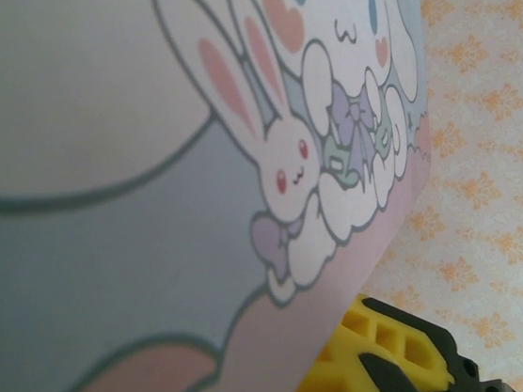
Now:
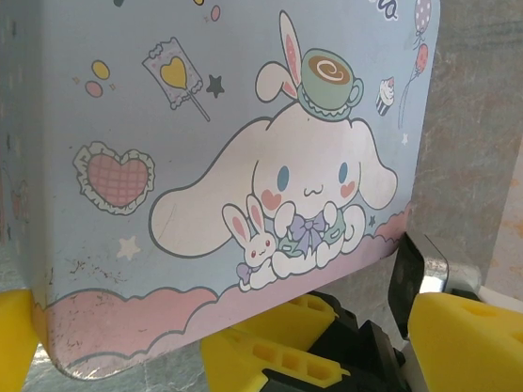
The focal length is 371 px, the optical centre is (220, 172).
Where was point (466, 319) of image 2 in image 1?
on the gripper
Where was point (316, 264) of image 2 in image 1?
moved
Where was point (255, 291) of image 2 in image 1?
moved
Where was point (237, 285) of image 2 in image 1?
moved
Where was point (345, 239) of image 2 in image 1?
moved
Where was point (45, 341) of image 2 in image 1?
moved
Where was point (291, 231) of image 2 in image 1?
moved
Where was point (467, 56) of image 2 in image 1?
out of view
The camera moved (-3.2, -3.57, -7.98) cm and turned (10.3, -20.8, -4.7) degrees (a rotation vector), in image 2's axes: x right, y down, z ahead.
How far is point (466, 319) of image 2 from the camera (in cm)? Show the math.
In image 1: it moves with the camera, so can't triangulate
Depth ≈ 7.4 cm
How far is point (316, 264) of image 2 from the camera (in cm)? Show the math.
In image 1: it moved, so can't triangulate
Depth ≈ 13.9 cm
